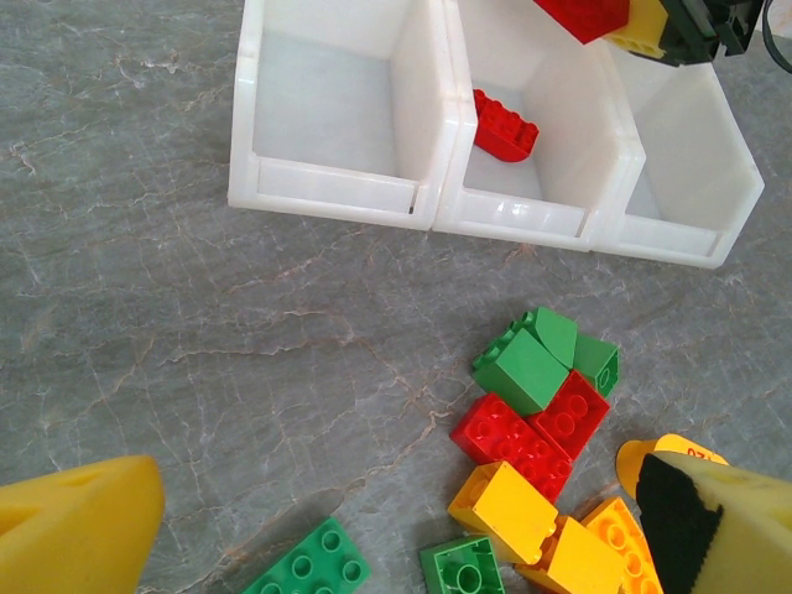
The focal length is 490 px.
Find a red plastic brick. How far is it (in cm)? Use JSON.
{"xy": [507, 136], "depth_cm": 36.3}
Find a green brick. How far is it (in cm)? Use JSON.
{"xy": [460, 566], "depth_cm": 23.4}
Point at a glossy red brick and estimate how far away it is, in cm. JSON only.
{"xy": [490, 433], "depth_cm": 26.5}
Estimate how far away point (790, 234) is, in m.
0.474
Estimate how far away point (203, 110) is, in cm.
31.6
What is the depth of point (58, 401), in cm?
22.6
